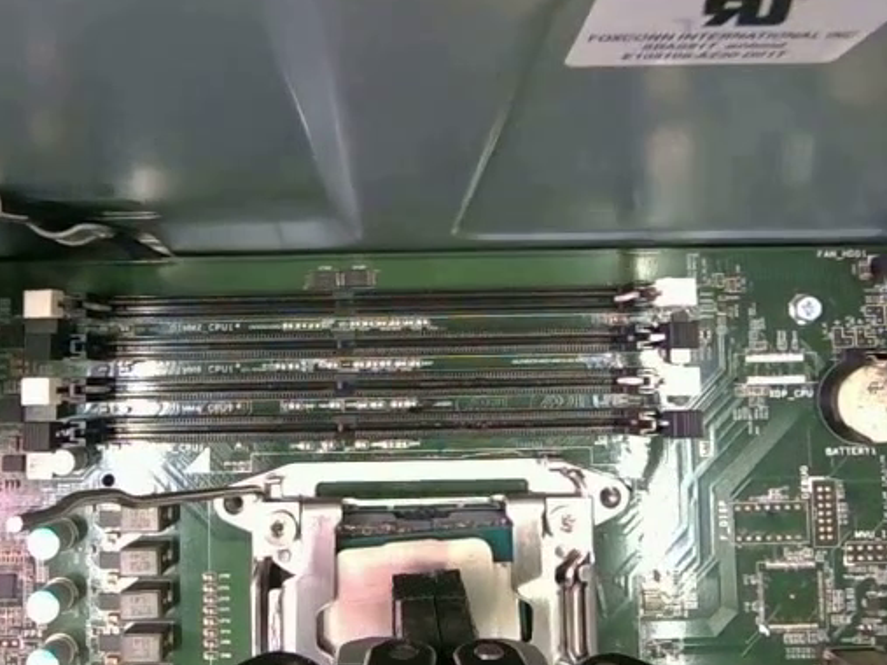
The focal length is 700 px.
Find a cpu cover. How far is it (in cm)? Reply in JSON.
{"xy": [282, 580], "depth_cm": 17.0}
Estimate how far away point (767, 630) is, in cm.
17.2
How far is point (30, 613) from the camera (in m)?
0.16
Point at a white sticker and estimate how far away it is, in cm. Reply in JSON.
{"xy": [756, 23], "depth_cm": 6.8}
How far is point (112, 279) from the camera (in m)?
0.18
